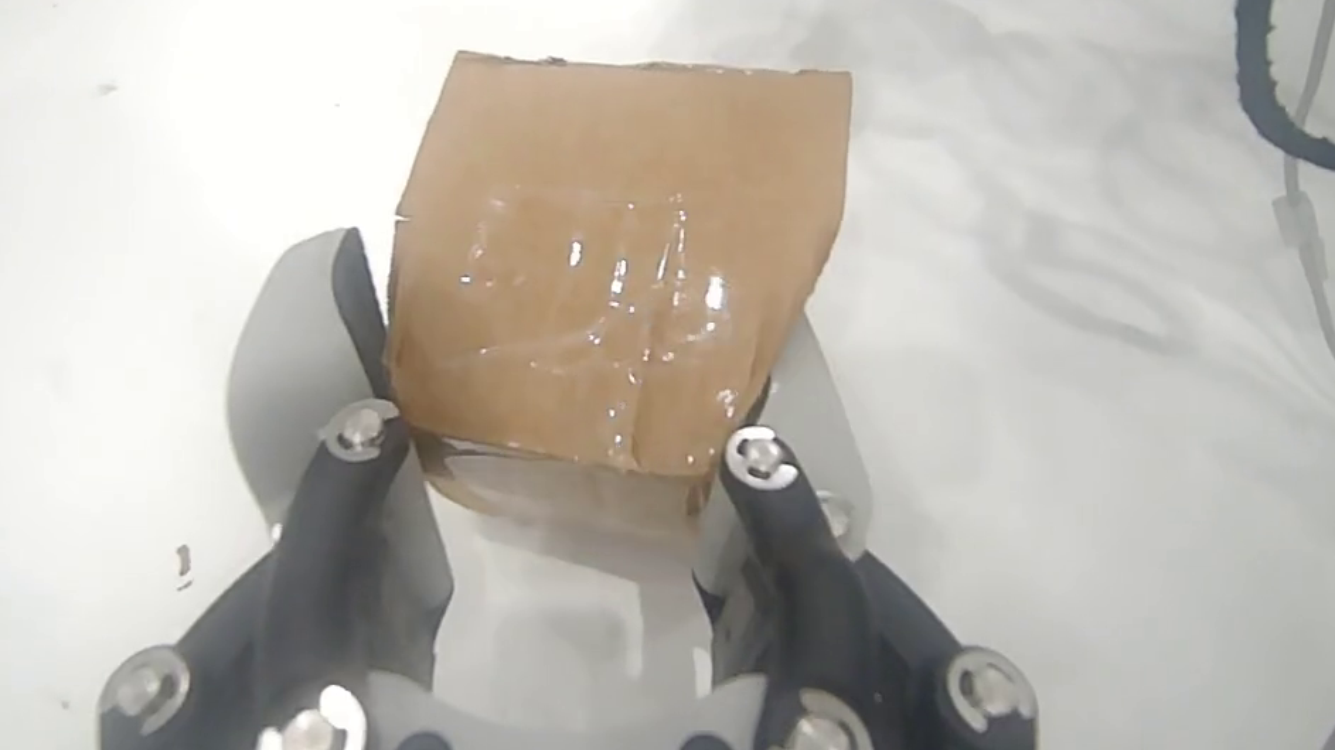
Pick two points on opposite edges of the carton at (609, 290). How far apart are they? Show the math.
True size: about 6.9 cm
Endpoints: (389, 276), (804, 304)
Size in the image = sqrt((804 - 389)^2 + (304 - 276)^2) = 416 px
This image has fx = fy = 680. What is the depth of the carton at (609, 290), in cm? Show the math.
Distance = focal length * true size / size in the image = 680 * 6.9 / 416 = 11.3 cm
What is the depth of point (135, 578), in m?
0.18
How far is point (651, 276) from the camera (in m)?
0.11
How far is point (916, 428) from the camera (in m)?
0.18
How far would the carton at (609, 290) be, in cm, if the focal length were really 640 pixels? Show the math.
Distance = focal length * true size / size in the image = 640 * 6.9 / 416 = 10.6 cm
